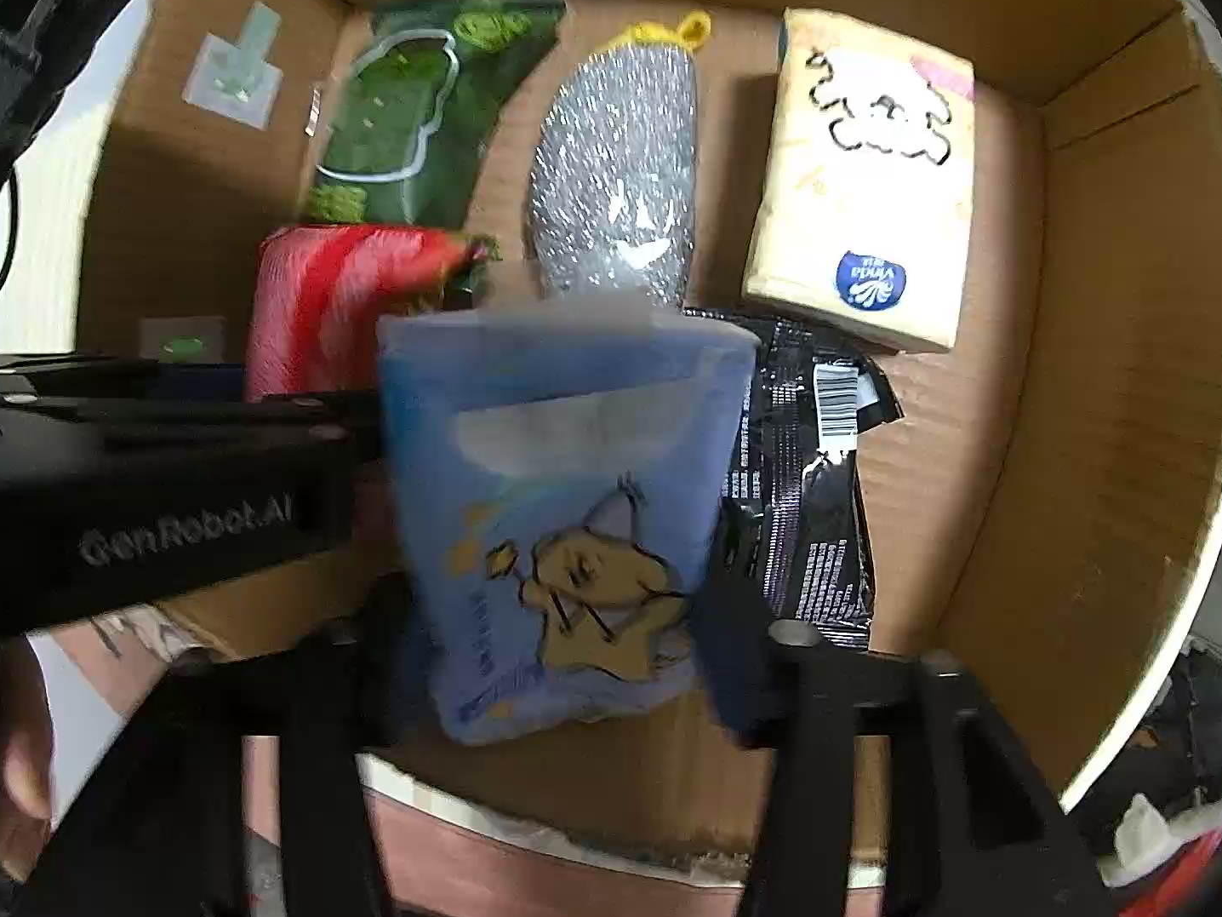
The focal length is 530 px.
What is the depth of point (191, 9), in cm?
11.6
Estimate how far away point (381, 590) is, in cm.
9.0
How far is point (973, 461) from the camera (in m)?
0.131
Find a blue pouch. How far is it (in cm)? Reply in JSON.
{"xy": [560, 446], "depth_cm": 7.8}
